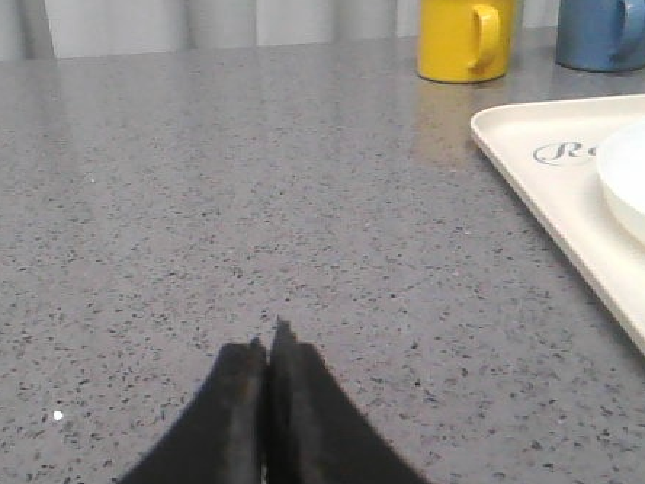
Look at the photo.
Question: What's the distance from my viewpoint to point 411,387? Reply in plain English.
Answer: Its depth is about 234 mm.

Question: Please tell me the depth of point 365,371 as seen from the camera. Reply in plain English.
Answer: Its depth is about 241 mm.

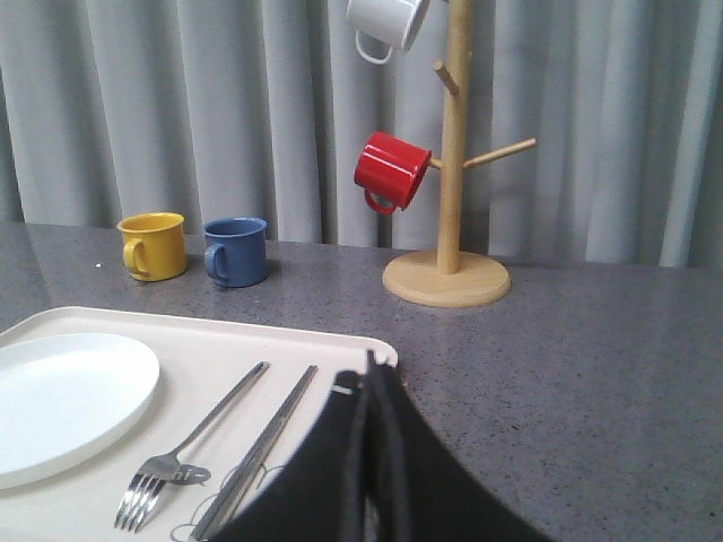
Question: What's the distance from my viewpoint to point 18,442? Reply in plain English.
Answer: Its depth is about 400 mm.

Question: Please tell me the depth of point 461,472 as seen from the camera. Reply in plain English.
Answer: Its depth is about 76 mm.

